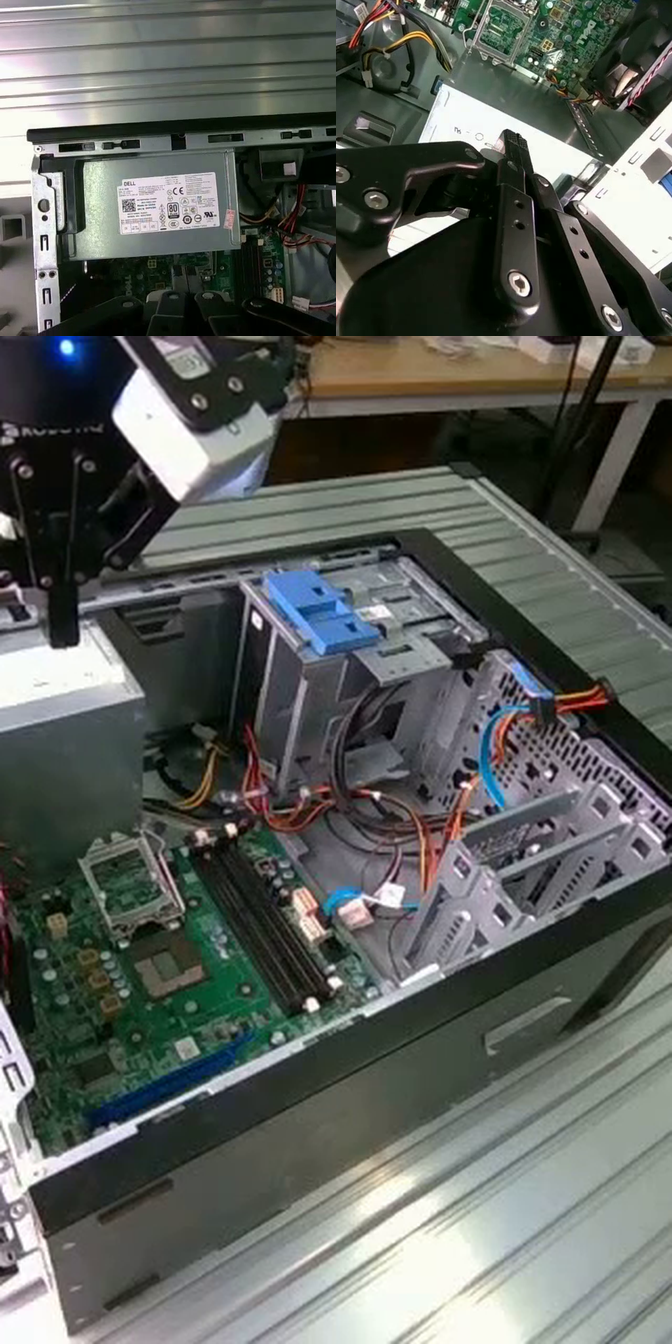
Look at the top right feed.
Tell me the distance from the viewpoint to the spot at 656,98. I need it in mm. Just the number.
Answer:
194
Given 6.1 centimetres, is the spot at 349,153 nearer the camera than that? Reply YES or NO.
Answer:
NO
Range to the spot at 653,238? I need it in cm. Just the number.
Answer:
49.7
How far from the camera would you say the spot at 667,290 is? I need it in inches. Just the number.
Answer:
3.6
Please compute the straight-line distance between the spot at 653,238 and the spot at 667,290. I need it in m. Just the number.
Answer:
0.464
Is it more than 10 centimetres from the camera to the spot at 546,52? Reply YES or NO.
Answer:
YES
